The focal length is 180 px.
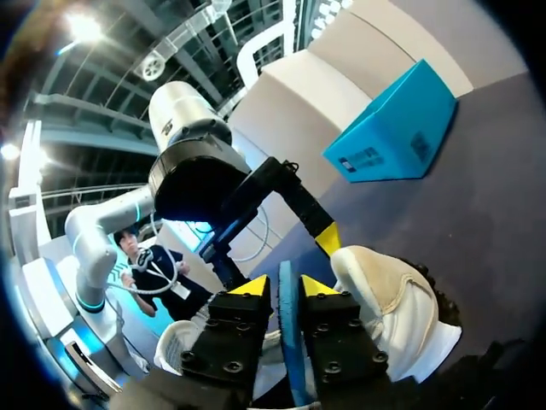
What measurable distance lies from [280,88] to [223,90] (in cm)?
504.8

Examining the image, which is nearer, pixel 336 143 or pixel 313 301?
pixel 313 301

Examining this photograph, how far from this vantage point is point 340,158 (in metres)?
0.49

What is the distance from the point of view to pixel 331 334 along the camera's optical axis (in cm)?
6.0

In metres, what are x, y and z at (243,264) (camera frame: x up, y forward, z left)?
(-0.640, 2.024, 0.489)

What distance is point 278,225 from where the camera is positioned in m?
2.01

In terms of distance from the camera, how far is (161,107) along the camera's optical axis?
0.592 ft

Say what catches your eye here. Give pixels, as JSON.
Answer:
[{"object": "blue insole", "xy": [287, 334]}]

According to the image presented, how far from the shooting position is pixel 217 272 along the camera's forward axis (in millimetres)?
172

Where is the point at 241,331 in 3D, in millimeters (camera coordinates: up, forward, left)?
(-53, 63, 19)

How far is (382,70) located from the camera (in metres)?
1.25

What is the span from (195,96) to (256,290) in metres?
0.26

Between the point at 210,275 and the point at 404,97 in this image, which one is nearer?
the point at 404,97

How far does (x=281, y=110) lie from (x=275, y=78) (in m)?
0.34

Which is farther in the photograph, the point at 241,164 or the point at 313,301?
the point at 241,164

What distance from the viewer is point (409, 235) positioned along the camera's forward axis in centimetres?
20.2

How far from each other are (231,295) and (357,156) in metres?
0.41

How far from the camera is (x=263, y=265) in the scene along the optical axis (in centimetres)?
79.3
